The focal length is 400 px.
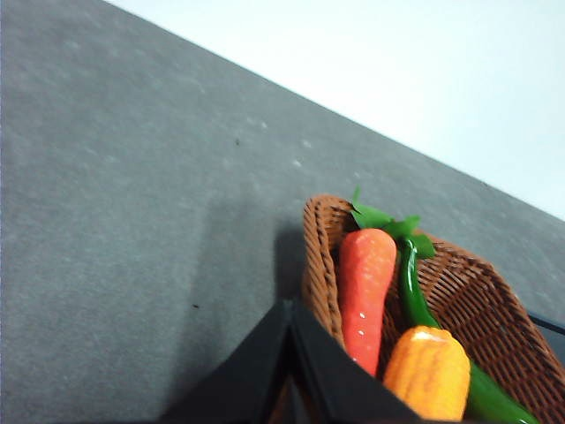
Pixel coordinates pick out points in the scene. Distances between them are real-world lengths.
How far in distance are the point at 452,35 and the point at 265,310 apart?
0.619m

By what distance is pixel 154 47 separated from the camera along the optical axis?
58.8cm

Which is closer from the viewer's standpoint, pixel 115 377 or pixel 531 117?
pixel 115 377

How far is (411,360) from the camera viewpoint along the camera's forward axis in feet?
0.800

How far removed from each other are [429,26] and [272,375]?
728 millimetres

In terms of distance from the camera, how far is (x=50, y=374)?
0.194m

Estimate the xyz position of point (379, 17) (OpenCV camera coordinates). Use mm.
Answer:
(141, -321, 666)

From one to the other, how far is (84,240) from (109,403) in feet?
0.364

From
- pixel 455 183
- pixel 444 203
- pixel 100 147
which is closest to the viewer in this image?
pixel 100 147

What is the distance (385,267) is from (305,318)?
7.36 inches

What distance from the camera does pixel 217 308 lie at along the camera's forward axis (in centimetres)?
27.1

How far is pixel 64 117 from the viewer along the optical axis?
0.356 meters

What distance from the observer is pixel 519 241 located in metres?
0.665

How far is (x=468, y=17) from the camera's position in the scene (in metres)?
0.674

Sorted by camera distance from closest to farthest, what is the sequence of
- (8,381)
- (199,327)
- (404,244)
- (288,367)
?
(288,367) < (8,381) < (199,327) < (404,244)

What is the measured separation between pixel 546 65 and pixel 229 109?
58.4 centimetres

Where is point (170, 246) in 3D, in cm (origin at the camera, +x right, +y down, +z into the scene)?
(-9.1, 2.6, 29.6)

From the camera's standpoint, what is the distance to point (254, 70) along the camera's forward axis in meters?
0.715

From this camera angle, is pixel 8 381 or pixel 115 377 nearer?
pixel 8 381

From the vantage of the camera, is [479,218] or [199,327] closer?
[199,327]

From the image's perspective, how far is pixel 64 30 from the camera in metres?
0.493

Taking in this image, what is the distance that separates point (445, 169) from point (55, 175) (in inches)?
27.38

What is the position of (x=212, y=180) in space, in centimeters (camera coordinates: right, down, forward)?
(-7.9, -3.0, 38.7)
